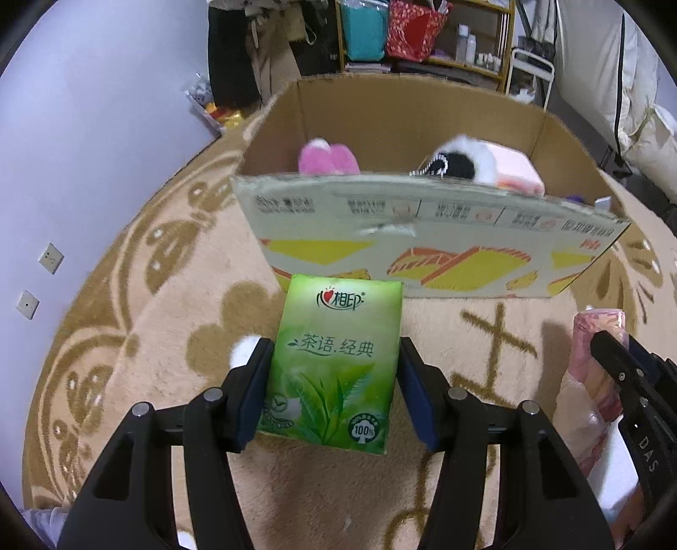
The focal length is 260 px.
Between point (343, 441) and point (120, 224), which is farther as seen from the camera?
point (120, 224)

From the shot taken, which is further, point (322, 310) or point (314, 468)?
point (314, 468)

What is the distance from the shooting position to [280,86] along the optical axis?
881mm

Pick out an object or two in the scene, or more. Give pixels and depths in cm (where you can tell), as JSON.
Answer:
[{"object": "open cardboard box", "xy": [423, 250], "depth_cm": 13.2}, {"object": "black-and-white plush", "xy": [455, 160], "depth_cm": 16.4}, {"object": "pale pink packet", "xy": [518, 169], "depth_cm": 17.8}, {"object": "pink plush", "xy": [328, 158], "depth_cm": 17.6}, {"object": "lilac wall", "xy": [85, 126]}, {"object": "green tissue pack", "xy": [332, 363], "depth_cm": 9.7}]

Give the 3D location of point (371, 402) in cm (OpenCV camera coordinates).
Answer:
(1.4, 4.7, 8.9)

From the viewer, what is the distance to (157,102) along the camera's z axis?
0.69 metres

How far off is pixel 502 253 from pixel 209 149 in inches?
17.25

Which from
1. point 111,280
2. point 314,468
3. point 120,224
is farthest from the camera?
point 120,224

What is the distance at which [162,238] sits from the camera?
253 mm

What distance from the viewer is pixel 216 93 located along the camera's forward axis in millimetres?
785

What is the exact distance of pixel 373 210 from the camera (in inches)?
4.27

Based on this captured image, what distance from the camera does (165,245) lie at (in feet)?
0.81

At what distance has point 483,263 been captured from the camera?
0.456ft

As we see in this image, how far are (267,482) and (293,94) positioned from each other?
28.0 centimetres

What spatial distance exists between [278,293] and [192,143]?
46.64 inches

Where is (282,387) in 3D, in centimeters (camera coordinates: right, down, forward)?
(-2.0, 4.4, 9.5)

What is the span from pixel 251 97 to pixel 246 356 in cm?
109.7

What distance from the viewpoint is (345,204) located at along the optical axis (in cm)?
10.6
